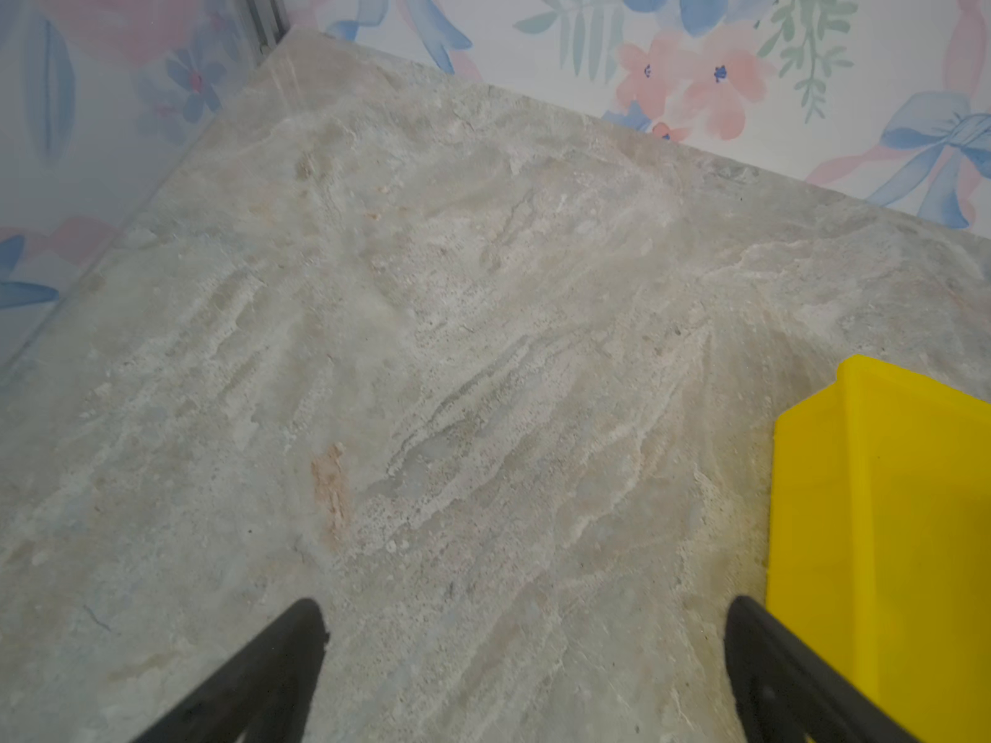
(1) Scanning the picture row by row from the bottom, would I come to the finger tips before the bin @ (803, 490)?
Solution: Yes.
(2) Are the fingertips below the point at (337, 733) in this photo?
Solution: No.
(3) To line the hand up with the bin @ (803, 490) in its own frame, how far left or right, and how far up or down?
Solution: 17.1 centimeters right / 8.2 centimeters down.
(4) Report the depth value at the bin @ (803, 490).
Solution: 25.3 centimeters.
